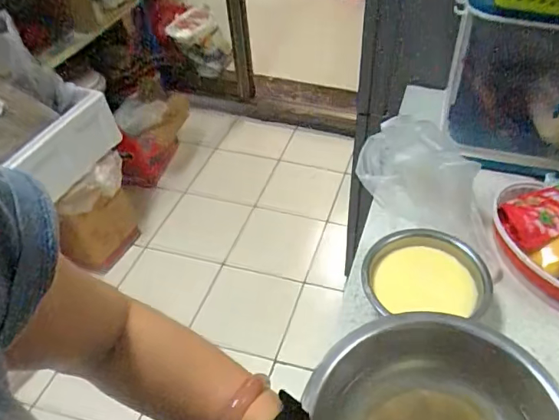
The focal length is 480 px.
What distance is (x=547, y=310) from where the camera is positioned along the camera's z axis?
61.2cm

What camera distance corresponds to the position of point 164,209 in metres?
2.010

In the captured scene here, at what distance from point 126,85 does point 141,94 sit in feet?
0.228

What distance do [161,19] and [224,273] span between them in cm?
120.6

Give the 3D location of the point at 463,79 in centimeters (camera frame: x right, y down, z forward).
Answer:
(31.8, -22.6, 79.2)

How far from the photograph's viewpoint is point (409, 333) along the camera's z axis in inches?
21.19

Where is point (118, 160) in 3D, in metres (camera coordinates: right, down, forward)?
(-0.472, -0.146, 1.509)

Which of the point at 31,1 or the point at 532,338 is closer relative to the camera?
the point at 532,338

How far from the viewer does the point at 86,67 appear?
74.42 inches

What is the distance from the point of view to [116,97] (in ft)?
6.107

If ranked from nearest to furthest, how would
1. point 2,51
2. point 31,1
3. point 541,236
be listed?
point 541,236 → point 2,51 → point 31,1

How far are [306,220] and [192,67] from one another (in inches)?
35.51

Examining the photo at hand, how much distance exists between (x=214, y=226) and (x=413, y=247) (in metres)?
1.410

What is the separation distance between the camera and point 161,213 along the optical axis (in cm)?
201.1

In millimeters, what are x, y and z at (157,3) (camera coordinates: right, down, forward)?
(-504, -870, 2119)

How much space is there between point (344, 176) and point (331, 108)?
0.295 meters

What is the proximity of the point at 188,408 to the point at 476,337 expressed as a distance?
1.090 feet

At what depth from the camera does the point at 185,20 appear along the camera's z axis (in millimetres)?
2497

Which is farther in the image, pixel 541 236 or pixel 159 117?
pixel 159 117

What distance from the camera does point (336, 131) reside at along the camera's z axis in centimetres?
216.8

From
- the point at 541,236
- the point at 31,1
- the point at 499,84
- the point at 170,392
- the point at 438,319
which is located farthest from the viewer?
the point at 31,1

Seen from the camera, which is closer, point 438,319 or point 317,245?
point 438,319

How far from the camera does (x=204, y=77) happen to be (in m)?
2.259
